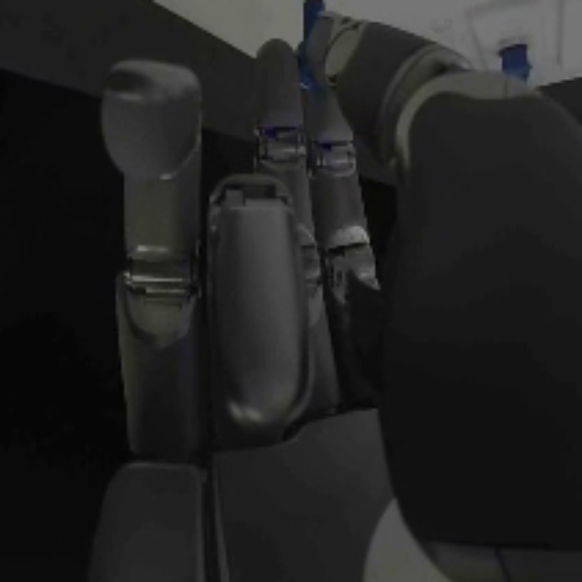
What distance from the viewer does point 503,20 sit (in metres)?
0.194

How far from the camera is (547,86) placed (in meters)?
0.289

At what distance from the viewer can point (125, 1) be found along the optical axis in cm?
19.4

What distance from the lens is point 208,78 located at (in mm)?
298

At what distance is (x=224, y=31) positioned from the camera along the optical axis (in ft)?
0.760

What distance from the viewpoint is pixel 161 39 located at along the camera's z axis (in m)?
0.238

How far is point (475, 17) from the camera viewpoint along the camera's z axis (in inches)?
7.74

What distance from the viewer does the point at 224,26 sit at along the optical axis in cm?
22.4

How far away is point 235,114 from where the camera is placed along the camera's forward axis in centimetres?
37.8
